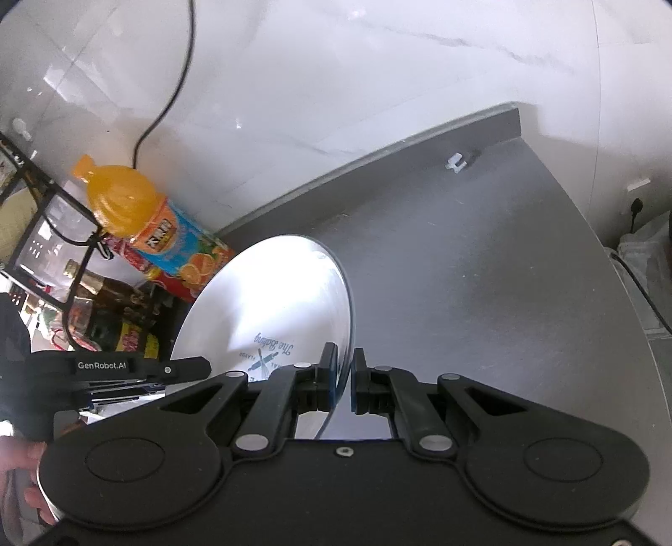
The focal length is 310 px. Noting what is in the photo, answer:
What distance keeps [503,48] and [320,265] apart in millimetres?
326

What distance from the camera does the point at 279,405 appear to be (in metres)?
0.07

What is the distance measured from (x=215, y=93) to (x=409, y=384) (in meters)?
0.34

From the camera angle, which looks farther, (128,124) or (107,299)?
(107,299)

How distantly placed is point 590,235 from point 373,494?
1.030 ft

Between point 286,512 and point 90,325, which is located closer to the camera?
point 286,512

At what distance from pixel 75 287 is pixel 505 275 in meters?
0.51

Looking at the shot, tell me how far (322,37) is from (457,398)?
0.32 metres

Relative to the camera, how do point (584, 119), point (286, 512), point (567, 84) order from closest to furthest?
1. point (286, 512)
2. point (567, 84)
3. point (584, 119)

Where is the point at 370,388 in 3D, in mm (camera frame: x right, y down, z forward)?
(8, 36, 96)

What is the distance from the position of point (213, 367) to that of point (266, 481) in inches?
7.07

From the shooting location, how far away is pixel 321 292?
0.18 m

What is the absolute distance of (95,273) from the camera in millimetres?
410

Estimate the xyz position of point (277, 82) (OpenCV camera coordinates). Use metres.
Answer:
(-0.071, -0.206, 0.281)

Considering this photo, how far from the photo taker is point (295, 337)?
18.0cm

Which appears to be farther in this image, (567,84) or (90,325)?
(90,325)

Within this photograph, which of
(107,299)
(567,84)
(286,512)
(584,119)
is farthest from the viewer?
(107,299)

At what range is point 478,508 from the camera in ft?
0.12

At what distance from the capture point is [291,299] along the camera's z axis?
19.2 centimetres

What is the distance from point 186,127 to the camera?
0.31 metres

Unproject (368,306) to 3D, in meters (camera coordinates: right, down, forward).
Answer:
(0.024, 0.031, 0.321)

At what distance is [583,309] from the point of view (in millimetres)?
212

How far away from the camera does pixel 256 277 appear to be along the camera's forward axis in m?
0.21
